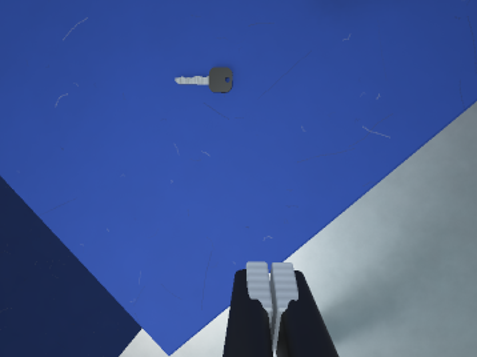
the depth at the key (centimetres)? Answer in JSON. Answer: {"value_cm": 27.9}
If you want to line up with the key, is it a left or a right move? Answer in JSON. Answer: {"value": "left"}
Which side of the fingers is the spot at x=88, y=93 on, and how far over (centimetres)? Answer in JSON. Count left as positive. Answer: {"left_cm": 13.2}
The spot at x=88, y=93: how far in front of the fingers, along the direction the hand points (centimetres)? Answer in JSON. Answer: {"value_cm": 23.5}
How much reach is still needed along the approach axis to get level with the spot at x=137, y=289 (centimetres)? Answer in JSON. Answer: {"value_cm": 16.1}
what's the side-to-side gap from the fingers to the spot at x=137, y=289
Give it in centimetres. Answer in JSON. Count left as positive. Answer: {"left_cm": 9.5}
